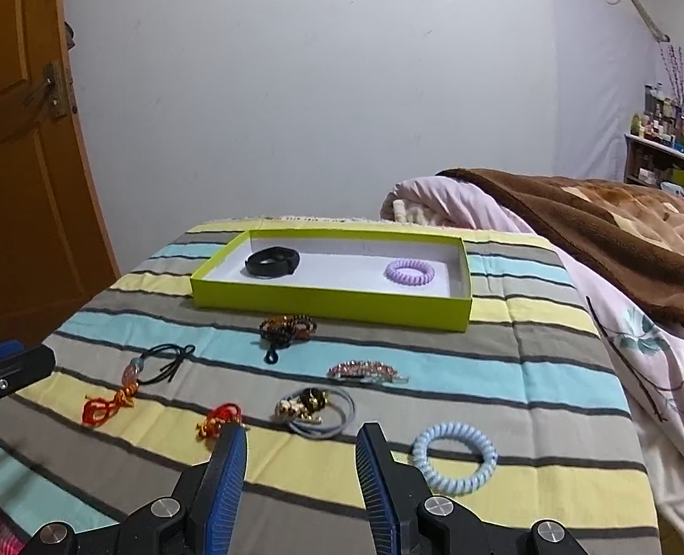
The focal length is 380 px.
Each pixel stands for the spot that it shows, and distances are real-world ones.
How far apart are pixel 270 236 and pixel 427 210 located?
16.78 inches

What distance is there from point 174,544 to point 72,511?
192 millimetres

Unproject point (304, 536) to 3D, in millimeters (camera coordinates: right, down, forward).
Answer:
(-17, 135, 166)

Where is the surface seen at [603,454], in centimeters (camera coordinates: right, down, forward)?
(18.4, 10.9, 19.6)

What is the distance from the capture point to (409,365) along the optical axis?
0.293 m

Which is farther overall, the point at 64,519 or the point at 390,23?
the point at 390,23

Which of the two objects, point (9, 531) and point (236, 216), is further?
point (236, 216)

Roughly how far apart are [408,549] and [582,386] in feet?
0.871

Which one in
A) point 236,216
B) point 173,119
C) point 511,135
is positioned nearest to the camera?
point 173,119

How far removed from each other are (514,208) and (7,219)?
1427 mm

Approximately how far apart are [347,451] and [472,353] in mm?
141

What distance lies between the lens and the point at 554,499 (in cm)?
17.4

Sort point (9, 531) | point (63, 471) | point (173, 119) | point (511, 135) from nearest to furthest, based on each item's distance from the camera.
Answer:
1. point (9, 531)
2. point (63, 471)
3. point (173, 119)
4. point (511, 135)

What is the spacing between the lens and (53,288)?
102.6 cm

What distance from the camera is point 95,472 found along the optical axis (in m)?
0.193

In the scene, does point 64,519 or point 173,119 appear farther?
point 173,119

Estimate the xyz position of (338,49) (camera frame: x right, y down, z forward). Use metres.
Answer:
(0.012, -0.866, 1.260)

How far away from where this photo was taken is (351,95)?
1349mm

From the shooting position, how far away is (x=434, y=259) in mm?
459

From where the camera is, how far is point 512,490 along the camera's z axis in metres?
0.186

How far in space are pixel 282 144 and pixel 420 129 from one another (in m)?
0.559

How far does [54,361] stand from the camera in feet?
0.527

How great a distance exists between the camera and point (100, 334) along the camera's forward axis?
0.349 m
